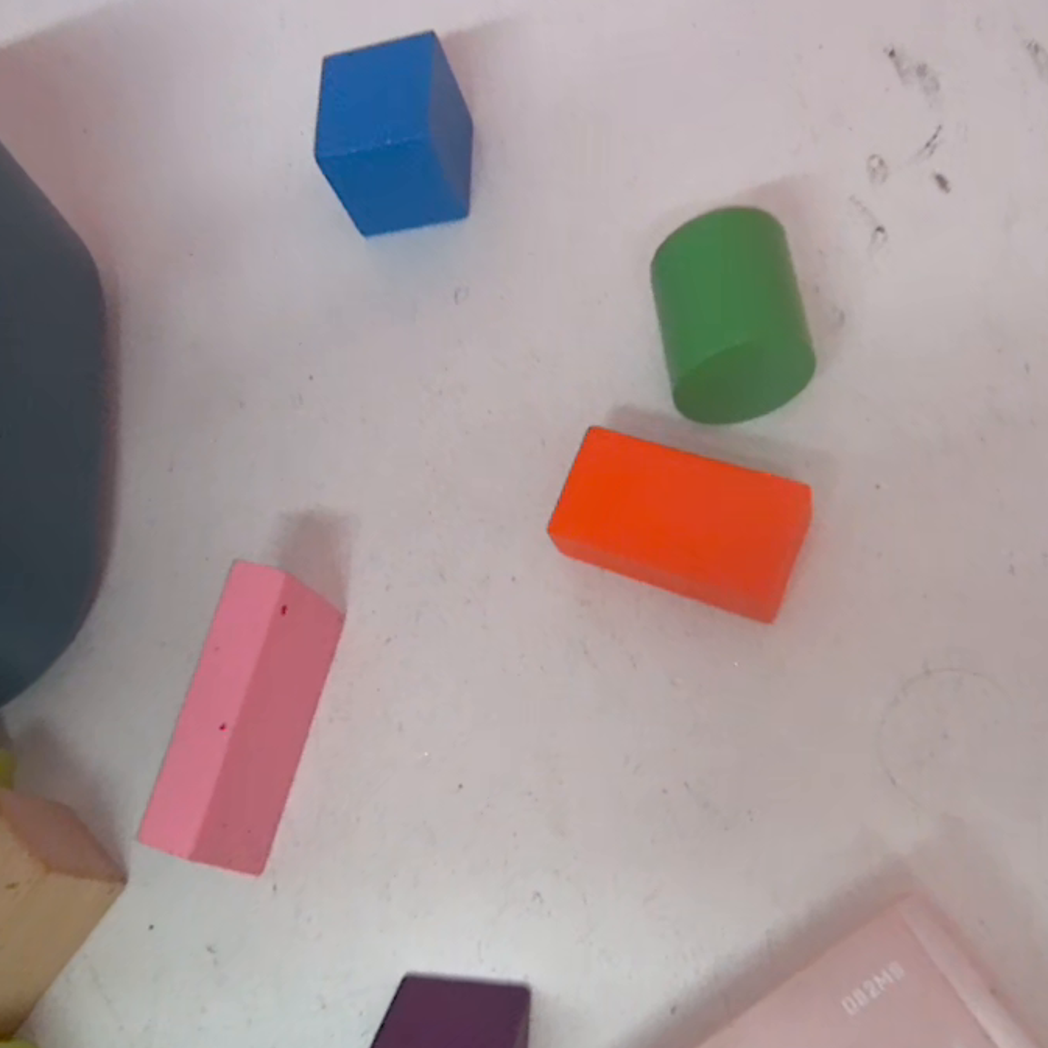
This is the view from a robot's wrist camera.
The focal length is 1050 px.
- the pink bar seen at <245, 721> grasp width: 28 mm
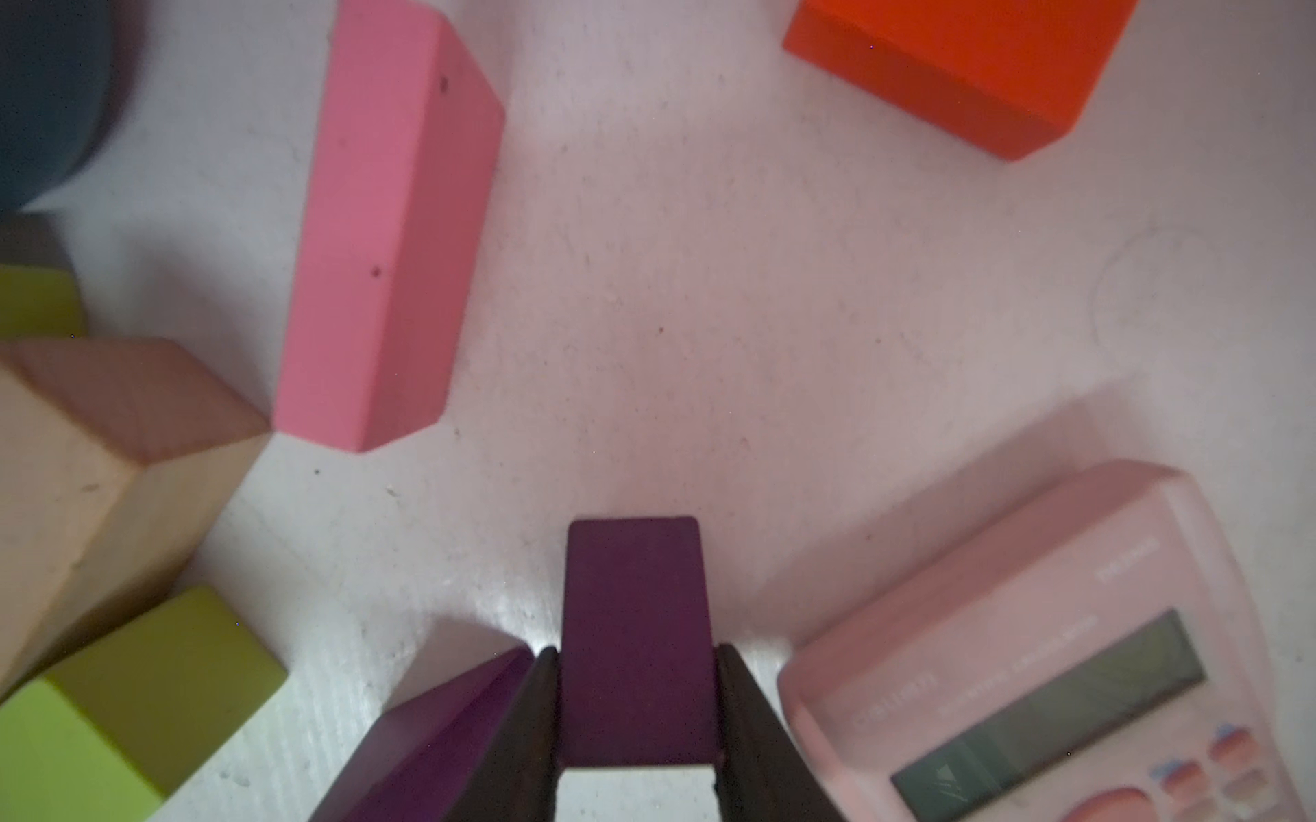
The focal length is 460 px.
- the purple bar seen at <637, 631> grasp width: 28 mm
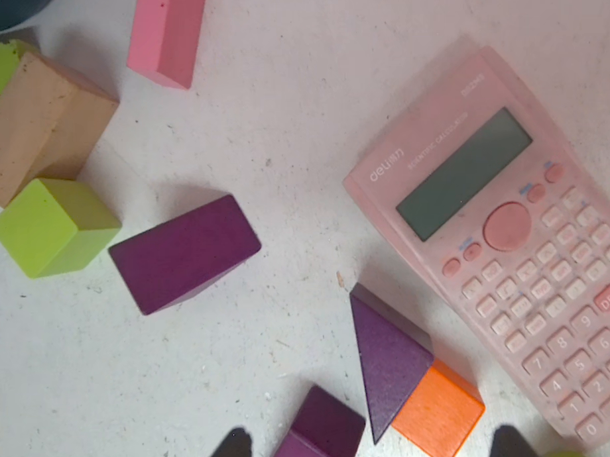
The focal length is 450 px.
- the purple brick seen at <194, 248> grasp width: 31 mm
